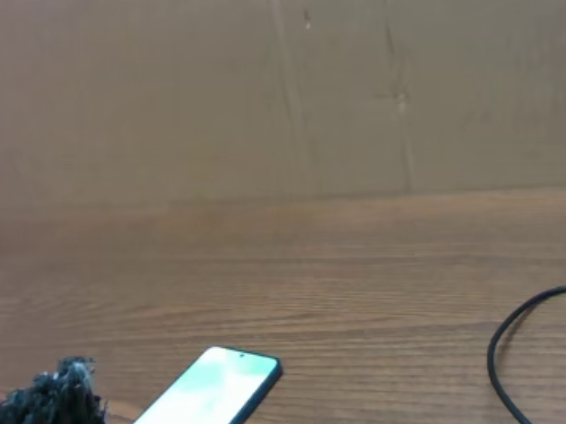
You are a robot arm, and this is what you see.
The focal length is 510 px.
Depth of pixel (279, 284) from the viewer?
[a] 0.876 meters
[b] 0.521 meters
[b] 0.521 meters
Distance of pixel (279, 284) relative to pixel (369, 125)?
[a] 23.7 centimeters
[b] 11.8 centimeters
[a] 23.7 centimeters
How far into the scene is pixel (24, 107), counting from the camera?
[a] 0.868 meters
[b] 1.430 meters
[a] 0.868 meters
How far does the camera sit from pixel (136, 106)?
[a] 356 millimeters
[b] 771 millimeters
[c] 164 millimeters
[b] 771 millimeters
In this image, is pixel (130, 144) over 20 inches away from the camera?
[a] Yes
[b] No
[a] Yes
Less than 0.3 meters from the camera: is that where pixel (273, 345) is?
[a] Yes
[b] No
[b] No
